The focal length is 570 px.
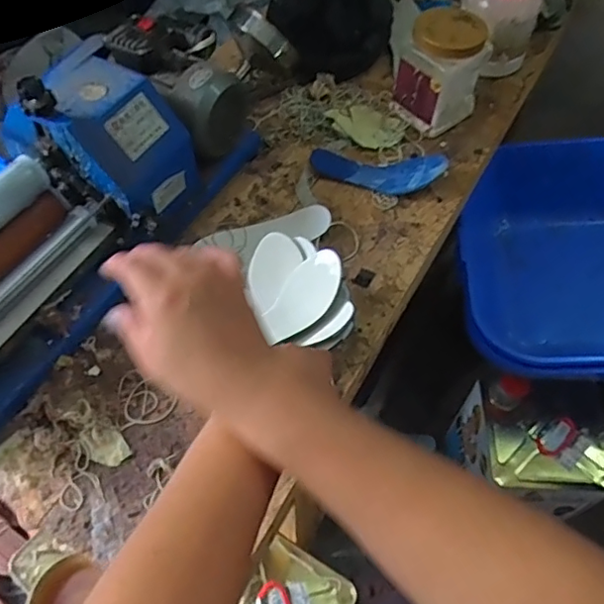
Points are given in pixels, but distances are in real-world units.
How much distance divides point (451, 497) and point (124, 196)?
591mm

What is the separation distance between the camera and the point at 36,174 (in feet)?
2.35

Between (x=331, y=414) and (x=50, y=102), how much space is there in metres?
0.58

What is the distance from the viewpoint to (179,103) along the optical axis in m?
0.83

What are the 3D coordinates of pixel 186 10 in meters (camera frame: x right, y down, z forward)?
(-0.327, -0.826, 1.595)

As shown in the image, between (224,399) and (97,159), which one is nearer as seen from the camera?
(224,399)

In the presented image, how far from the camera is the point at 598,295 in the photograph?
124.2 cm

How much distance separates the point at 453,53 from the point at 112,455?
2.620 feet

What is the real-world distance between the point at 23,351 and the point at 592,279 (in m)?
1.13

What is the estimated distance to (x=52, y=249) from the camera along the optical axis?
0.74 m

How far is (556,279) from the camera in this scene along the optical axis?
125.8cm

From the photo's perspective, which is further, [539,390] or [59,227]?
[539,390]

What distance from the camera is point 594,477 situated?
1057 millimetres

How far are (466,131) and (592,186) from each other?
39.2cm

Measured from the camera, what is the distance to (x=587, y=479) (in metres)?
1.06

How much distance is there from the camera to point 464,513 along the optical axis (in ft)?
0.99

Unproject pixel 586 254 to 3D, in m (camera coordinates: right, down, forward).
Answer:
(0.633, -0.105, 1.263)

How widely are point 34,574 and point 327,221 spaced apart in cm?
75.5

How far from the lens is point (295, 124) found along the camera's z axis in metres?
1.04

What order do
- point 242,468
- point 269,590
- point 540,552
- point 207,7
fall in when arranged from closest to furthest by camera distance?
point 540,552, point 242,468, point 269,590, point 207,7

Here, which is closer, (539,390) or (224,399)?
(224,399)

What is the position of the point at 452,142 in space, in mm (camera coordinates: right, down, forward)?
(272, -290, 1028)

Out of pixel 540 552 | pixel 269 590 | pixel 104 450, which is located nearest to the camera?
pixel 540 552
